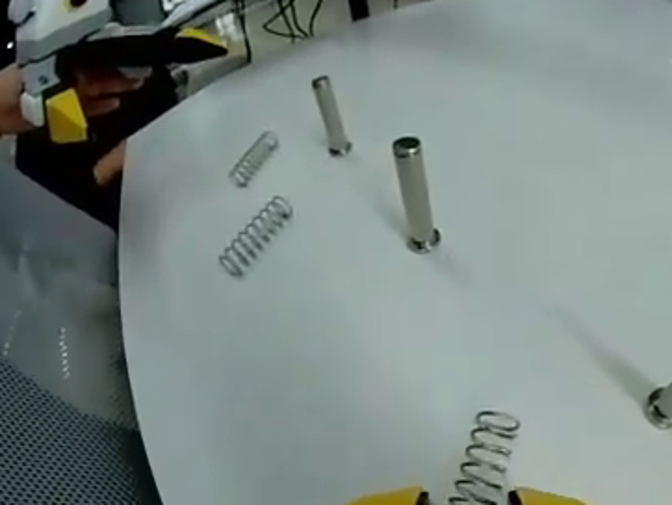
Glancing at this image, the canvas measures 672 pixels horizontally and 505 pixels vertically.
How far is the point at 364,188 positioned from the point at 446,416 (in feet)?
0.489

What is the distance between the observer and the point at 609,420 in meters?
0.105

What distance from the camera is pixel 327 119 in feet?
0.851

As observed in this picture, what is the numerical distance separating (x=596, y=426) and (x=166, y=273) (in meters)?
0.258

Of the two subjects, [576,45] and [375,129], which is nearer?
[375,129]

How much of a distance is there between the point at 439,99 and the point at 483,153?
0.310 feet

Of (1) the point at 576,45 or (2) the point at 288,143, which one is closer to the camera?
(2) the point at 288,143

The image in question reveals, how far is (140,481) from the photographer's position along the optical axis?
0.558 feet

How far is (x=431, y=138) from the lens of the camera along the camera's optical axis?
0.259 metres

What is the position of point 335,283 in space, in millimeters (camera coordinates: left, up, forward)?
(0, -15, 192)

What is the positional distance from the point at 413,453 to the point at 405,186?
108mm

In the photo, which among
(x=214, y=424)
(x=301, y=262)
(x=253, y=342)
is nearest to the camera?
(x=214, y=424)

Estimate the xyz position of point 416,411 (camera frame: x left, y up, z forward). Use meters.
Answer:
(-0.028, -0.059, 0.135)

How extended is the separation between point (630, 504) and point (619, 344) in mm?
66

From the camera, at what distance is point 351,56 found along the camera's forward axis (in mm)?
449

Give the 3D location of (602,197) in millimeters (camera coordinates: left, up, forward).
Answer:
(-141, 36, 179)

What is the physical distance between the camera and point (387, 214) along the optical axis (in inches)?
8.49

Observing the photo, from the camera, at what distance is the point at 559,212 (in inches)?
7.08

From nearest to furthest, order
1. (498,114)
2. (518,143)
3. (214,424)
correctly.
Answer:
(214,424) < (518,143) < (498,114)

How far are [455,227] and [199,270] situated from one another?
6.12 inches

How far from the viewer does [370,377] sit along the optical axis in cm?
15.1

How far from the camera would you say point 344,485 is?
12.5 centimetres

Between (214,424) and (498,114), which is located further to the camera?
(498,114)
